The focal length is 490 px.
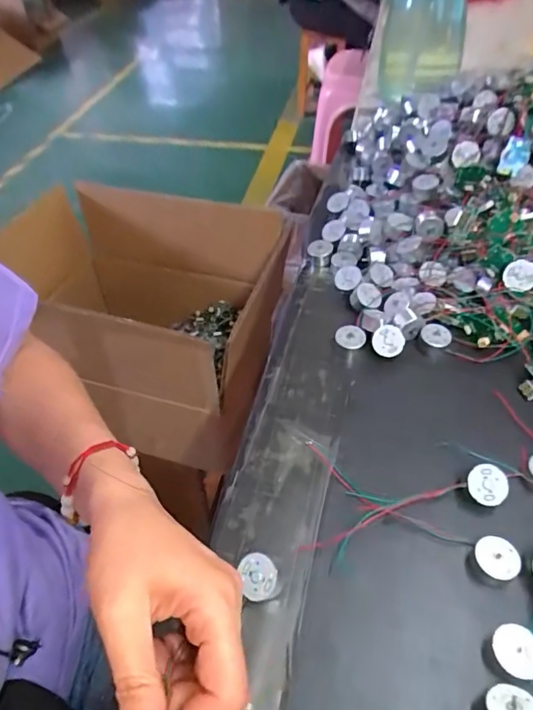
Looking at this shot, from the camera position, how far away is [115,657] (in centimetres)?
20.4

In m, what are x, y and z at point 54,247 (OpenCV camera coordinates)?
(-0.373, -0.189, 0.860)

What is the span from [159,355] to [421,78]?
65.7 centimetres

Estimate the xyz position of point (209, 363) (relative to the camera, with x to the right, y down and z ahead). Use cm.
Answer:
(-6.6, 0.9, 55.9)

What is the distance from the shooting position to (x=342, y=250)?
1.534ft

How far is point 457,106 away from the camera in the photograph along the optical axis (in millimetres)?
490

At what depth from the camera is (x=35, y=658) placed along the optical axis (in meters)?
0.344

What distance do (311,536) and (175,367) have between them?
342 millimetres

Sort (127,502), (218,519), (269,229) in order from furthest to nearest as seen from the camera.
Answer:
(269,229)
(218,519)
(127,502)

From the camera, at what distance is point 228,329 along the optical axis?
0.829m

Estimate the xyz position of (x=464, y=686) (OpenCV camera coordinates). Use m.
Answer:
(0.100, 0.167, 0.246)

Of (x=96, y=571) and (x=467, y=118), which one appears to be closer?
(x=96, y=571)

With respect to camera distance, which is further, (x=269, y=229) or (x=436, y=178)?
(x=269, y=229)

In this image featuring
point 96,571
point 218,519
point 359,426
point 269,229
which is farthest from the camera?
point 269,229

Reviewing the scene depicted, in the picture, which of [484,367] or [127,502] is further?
[484,367]

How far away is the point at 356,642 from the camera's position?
26.0cm

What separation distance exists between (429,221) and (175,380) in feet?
1.136

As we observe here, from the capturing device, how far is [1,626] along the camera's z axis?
1.002ft

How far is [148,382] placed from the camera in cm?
63.0

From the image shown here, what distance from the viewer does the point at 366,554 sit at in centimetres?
28.2

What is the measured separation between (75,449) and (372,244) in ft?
1.002

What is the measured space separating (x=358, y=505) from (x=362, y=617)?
60 mm

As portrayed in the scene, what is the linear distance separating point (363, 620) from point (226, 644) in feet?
0.319
